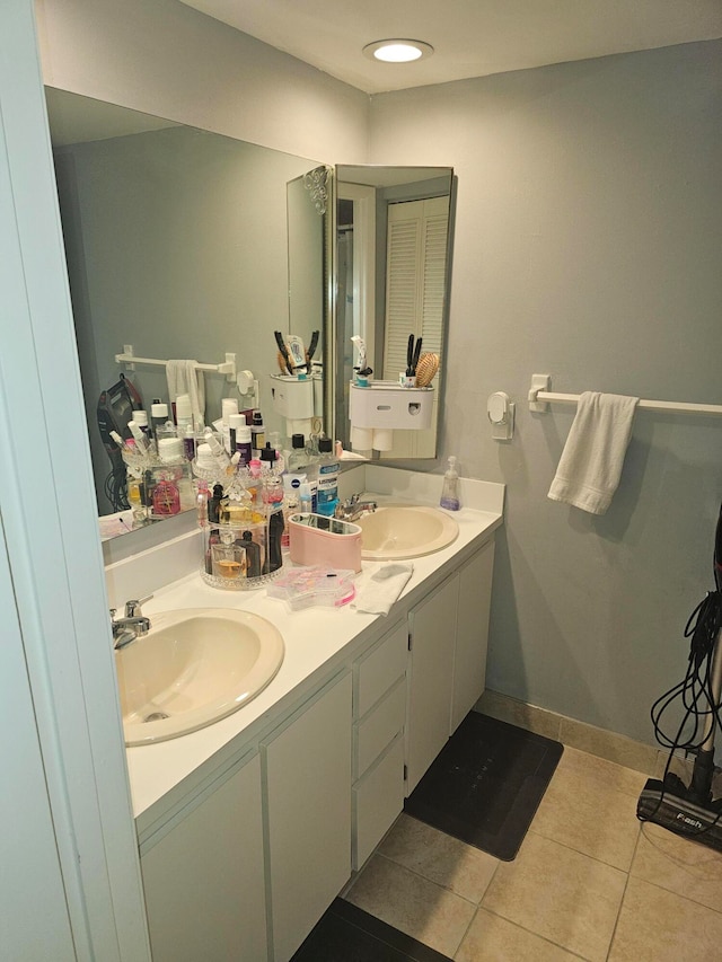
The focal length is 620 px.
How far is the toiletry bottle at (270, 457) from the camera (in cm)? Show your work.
Endpoints: (269, 443), (269, 472)
True size ≈ 7.5 cm
Size in the image = 472 − 443 = 29 px
Depth = focal length × true size / size in the image = 620 × 7.5 / 29 = 160.3 cm
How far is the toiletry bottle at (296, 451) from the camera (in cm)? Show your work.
Endpoints: (298, 433), (298, 471)
True size ≈ 12.0 cm
Size in the image = 471 − 433 = 38 px
Depth = focal length × true size / size in the image = 620 × 12.0 / 38 = 195.8 cm
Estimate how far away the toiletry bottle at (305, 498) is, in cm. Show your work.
Endpoints: (306, 480), (306, 513)
True size ≈ 9.5 cm
Size in the image = 513 − 480 = 33 px
Depth = focal length × true size / size in the image = 620 × 9.5 / 33 = 178.5 cm
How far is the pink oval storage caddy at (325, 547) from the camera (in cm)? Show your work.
Endpoints: (289, 543), (361, 543)
True size ≈ 19.1 cm
Size in the image = 361 − 289 = 72 px
Depth = focal length × true size / size in the image = 620 × 19.1 / 72 = 164.5 cm
